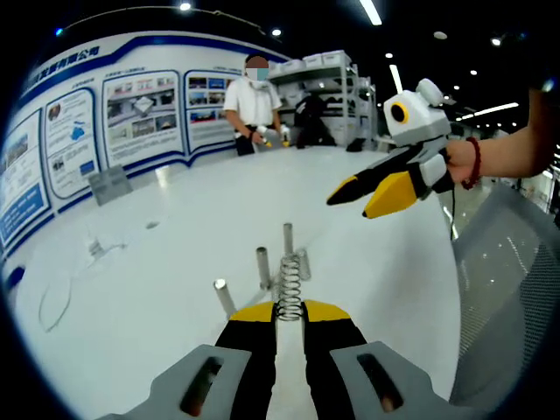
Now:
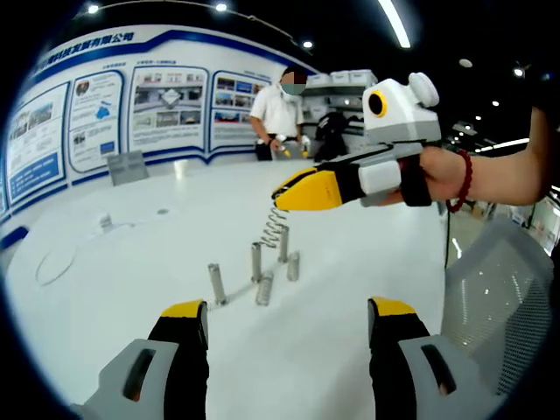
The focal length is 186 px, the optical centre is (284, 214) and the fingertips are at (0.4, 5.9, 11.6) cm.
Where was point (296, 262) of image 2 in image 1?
[304, 259]
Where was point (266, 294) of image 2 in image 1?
[280, 299]
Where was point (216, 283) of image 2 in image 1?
[225, 300]
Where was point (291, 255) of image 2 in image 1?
[297, 252]
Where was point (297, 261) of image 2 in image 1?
[305, 257]
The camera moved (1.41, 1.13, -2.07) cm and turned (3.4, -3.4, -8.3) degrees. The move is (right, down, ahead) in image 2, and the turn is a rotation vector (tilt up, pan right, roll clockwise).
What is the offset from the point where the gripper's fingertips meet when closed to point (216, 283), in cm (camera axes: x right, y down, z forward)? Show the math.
Same point in image 1: (225, 300)
Lens distortion: too large to triangulate
Depth by eye ≈ 17.8 cm
Right of the camera ≈ -7.2 cm
Down from the camera ≈ 7.3 cm
Offset = (right, down, depth) - fingertips = (-7.2, 7.3, 17.8) - (0.4, 5.9, 11.6) = (-7.6, 1.4, 6.2) cm
Between the fingers? no
